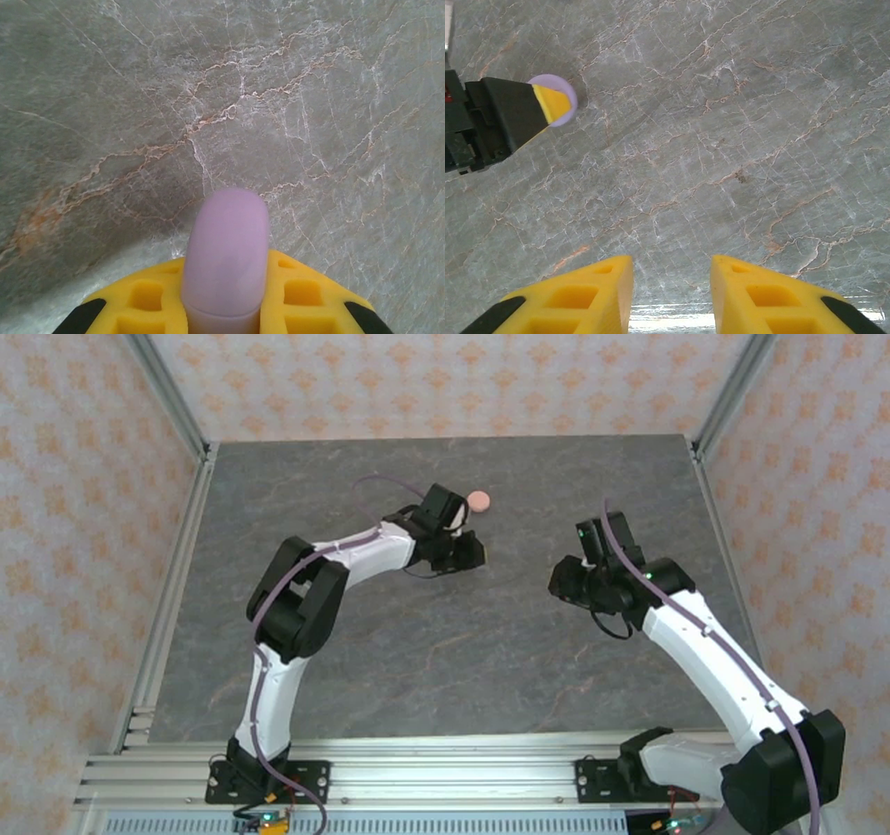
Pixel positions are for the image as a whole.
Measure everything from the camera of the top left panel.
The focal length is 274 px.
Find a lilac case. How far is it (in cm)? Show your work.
Position in the image: (226, 244)
Edge pixels: (186, 258), (266, 265)
Apparent span = √((266 − 186)² + (265 − 258)²) = 80 px
Real span ≈ 1.9 cm
Distance from the camera = focal length × real span ÷ apparent span = 274 × 1.9 ÷ 80 = 6.5 cm
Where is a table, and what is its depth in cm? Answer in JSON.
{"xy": [313, 105], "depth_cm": 15.4}
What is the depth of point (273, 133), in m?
0.139
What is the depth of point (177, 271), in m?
0.075
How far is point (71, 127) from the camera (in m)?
0.090
